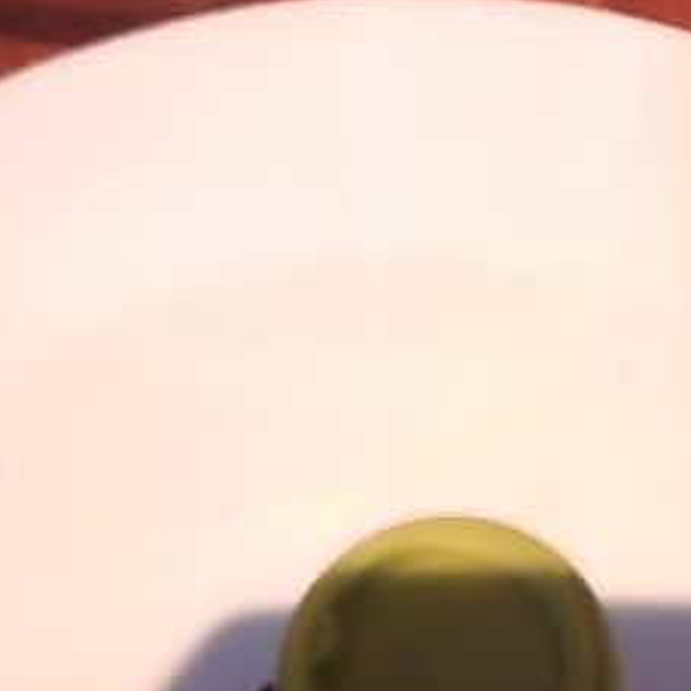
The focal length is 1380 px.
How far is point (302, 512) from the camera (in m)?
0.167
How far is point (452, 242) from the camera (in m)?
0.178
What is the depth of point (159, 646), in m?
0.162
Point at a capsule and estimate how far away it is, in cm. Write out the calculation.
Pixel: (448, 683)
Opposite edges: (275, 686), (619, 686)
Size in the image = 619 − 275 = 344 px
True size ≈ 3.0 cm
Depth = focal length × true size ÷ size in the image = 1380 × 3.0 ÷ 344 = 12.0 cm
